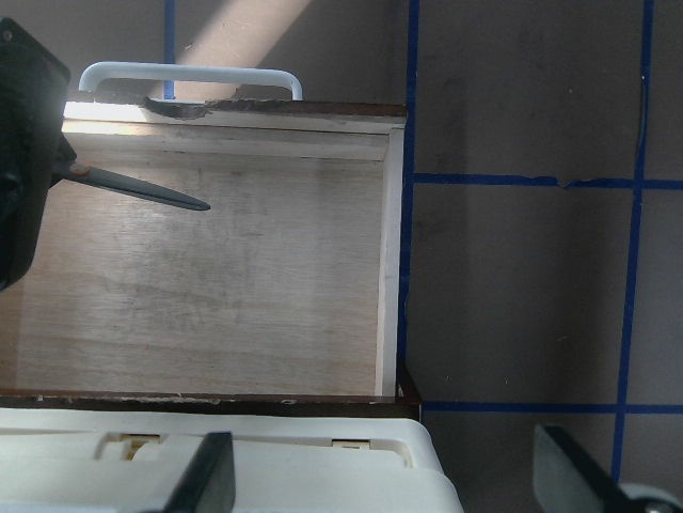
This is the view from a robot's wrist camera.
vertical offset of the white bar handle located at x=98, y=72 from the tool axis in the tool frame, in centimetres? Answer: up: 17.3
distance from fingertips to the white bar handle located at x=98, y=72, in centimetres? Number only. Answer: 34.1
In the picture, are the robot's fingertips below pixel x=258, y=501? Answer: no
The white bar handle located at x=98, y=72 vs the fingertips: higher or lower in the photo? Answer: higher
